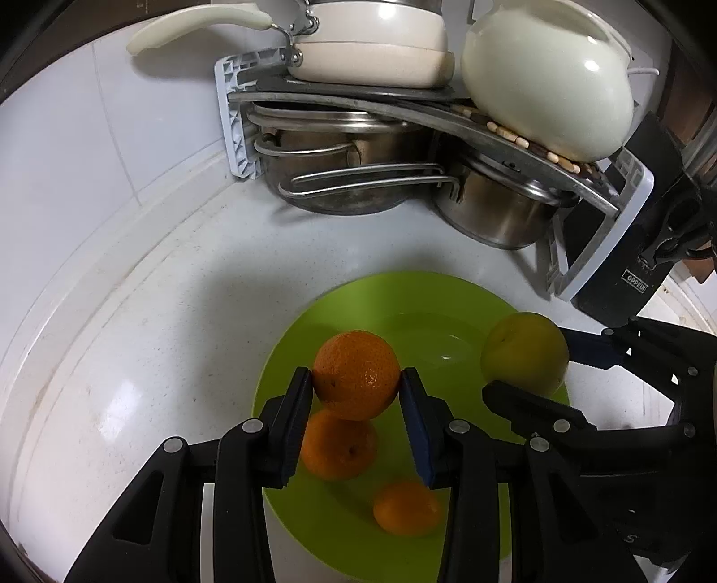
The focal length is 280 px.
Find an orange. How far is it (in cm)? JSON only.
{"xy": [357, 371], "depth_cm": 10.8}
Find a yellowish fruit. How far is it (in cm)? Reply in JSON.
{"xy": [524, 353], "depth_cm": 11.0}
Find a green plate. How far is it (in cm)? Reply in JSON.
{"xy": [437, 320], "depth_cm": 20.1}
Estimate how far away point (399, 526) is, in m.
0.104
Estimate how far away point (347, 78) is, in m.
0.174
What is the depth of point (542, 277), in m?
0.251
